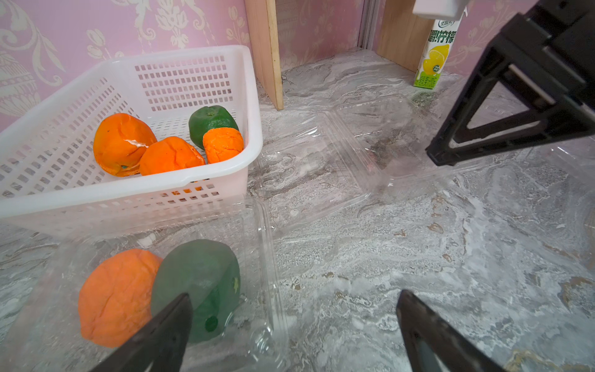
Suppose a person claims the small orange at column 223, row 145 is farther from the lens than the dull green fruit at column 199, row 283. Is that person wrong or right?
1. right
2. wrong
1
Shifting my gaze from the large orange at column 121, row 145 to the small orange at column 223, row 145 in this shot, do my eyes move right or left?
1. left
2. right
2
If the image were rotated 180 degrees, which side of the glossy green fruit at column 211, row 120 would the large orange at column 121, row 145 be on, right or left?
1. right
2. left
1
If this photo were converted to a disparity image with closer points shown lighter, which would be lighter, the glossy green fruit at column 211, row 120 or the dull green fruit at column 199, row 283?
1. the dull green fruit
2. the glossy green fruit
1
